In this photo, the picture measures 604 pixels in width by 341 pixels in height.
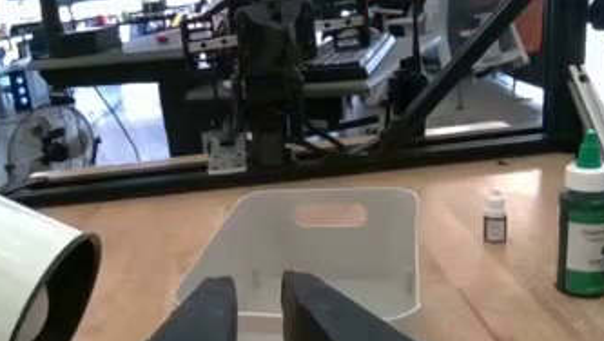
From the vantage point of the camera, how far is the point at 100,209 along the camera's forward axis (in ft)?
2.26

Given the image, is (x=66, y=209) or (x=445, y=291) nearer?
(x=445, y=291)

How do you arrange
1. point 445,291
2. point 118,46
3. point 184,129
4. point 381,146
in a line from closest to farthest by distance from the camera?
point 445,291, point 381,146, point 184,129, point 118,46

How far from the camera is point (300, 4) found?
0.58 metres

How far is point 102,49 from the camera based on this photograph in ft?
4.13

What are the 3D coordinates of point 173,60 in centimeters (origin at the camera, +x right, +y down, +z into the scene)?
(-26.6, -22.6, 118.8)

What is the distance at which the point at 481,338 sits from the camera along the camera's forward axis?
0.41 meters

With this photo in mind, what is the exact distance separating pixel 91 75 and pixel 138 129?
206.5 cm

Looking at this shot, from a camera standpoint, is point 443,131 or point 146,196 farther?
point 443,131

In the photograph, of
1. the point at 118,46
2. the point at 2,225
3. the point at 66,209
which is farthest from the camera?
the point at 118,46

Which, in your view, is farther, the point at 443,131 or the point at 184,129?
the point at 184,129

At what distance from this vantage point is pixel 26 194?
722mm

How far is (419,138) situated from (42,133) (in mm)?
2959

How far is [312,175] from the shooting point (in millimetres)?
740

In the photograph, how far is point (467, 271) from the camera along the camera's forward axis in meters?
0.49

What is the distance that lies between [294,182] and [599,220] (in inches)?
14.47

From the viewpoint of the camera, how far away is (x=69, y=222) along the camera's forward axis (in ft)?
2.15

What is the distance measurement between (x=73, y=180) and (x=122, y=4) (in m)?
1.01

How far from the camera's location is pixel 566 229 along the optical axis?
44.2cm

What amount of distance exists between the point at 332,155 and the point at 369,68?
299mm

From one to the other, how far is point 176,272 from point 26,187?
34.9cm

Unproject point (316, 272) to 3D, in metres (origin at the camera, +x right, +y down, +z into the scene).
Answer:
(0.010, 0.082, 0.479)

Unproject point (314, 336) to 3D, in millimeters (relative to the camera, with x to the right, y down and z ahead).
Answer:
(2, 24, 85)
